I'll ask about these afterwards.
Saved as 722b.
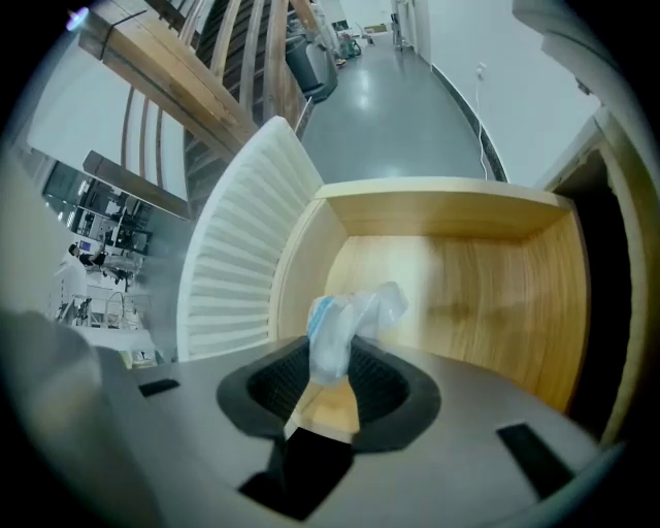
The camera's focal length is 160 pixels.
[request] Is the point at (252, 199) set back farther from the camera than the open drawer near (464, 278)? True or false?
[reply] false
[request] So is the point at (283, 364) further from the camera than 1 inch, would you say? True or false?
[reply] true
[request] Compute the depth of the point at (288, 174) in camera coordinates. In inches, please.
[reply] 4.2
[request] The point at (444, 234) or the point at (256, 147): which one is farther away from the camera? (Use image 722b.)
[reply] point at (444, 234)
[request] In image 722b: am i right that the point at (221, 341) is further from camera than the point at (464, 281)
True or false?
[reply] false
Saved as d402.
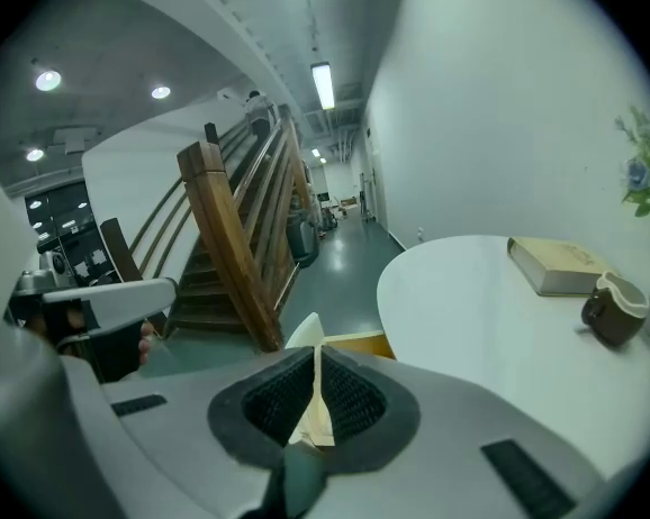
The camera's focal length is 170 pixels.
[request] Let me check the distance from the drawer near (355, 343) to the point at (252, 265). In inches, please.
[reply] 28.8
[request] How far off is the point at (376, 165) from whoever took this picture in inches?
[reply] 102.3
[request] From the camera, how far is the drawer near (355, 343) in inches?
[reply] 14.0
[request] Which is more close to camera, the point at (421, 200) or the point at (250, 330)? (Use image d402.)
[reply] point at (250, 330)
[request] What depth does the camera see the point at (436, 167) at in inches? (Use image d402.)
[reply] 36.5
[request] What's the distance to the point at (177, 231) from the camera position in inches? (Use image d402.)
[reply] 66.8
